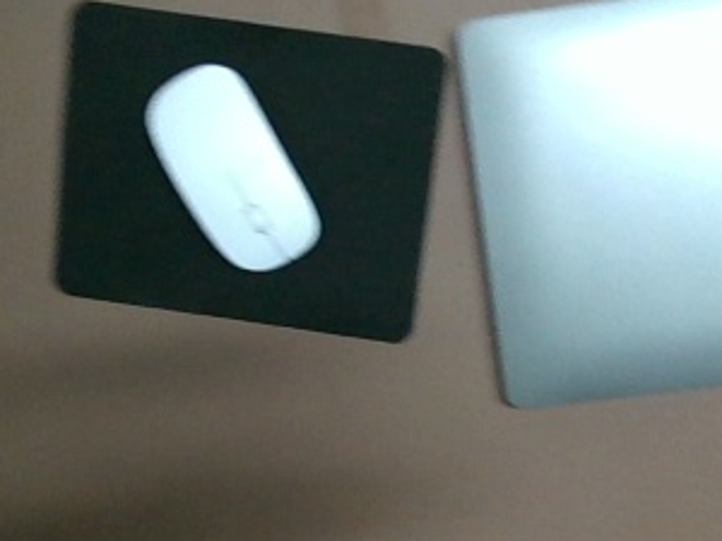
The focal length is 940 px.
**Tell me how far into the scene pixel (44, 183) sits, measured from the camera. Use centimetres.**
About 54 cm.

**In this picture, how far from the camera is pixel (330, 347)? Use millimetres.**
About 531 mm.

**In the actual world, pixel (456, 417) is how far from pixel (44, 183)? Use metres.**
About 0.26 m.

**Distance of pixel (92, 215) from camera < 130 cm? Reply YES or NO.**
YES.

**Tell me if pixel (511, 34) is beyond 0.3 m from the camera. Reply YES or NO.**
YES.

